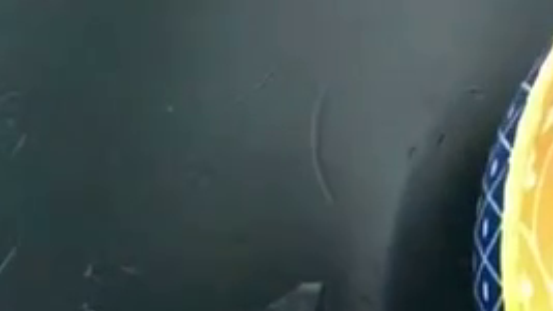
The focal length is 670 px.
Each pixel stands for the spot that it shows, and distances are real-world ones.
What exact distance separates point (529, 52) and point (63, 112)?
0.342ft

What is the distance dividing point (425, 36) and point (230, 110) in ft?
0.155

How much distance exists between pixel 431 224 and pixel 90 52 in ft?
0.272

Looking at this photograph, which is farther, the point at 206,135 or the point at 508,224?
the point at 206,135

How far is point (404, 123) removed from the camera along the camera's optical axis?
149mm

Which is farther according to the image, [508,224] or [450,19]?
[450,19]

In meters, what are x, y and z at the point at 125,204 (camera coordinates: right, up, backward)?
(-0.031, -0.010, -0.148)

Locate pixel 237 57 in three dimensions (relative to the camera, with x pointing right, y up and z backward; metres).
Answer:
(-0.008, 0.021, -0.153)

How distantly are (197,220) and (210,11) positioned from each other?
46mm

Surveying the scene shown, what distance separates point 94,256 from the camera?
146 millimetres

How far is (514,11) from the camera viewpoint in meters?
0.153

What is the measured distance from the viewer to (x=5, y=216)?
14.8cm

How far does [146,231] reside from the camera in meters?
0.147

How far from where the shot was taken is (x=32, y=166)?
150mm

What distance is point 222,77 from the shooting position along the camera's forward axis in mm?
152

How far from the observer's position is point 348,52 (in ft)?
0.500

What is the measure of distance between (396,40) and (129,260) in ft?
0.248

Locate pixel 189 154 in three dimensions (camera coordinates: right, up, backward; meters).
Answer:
(-0.018, 0.000, -0.149)

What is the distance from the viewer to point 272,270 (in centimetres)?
14.4
